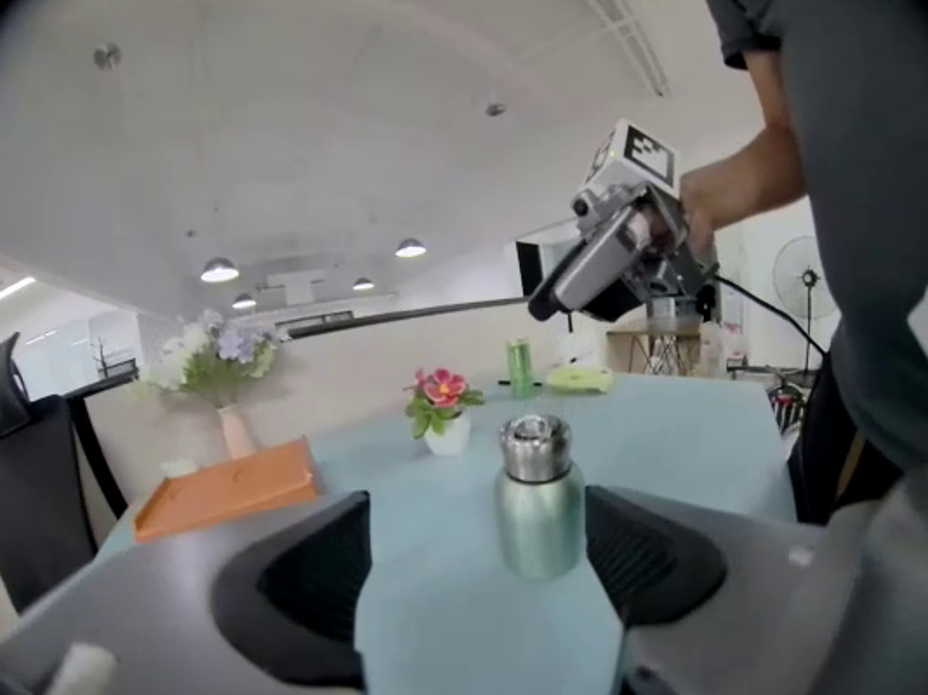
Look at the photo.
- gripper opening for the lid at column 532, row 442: 46 mm.
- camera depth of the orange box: 258 mm.
